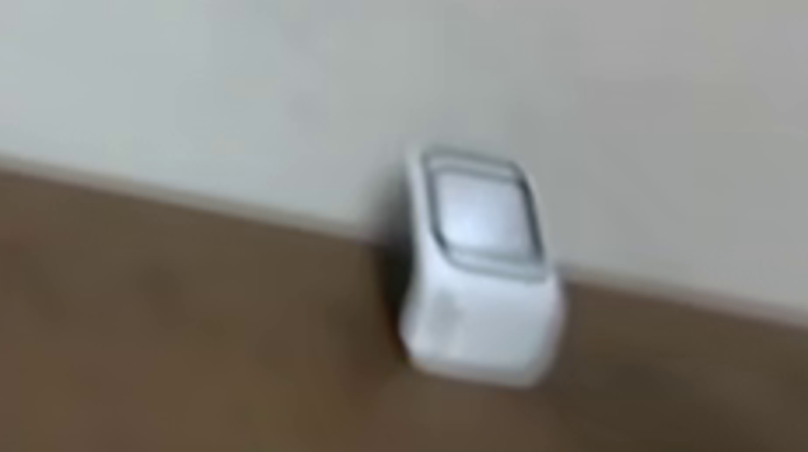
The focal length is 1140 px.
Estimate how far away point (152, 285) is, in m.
0.659
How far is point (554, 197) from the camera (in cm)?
76.2
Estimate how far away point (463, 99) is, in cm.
72.2
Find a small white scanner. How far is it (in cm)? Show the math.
Location: (480, 306)
Edges: (478, 379), (488, 158)
Size in pixels = sqrt((488 - 478)^2 + (379 - 158)^2) = 221 px
Real size ≈ 13.5 cm
Distance from the camera = focal length * real size / size in pixels = 1140 * 13.5 / 221 = 69.6 cm
